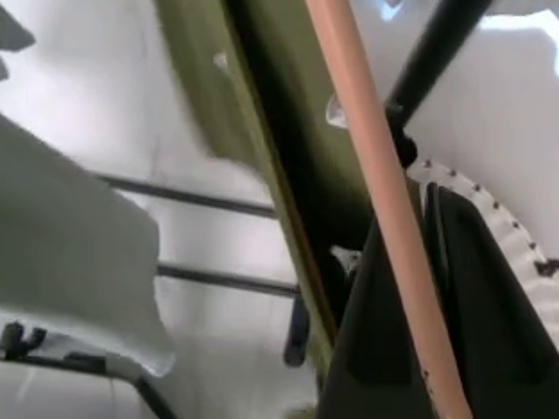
Depth reading at the spot at column 264, row 224 (centimetres)? Tell me briefly.
Answer:
About 115.3 cm.
How far does the camera sit from the spot at column 197, row 185 (centimetres)? Tell me briefly.
Answer:
Roughly 115.7 cm from the viewpoint.
Give the depth of the spot at column 262, row 371 relative to the camera. Measure in centimetres. Tell me briefly.
Answer:
It's 110.7 cm away.
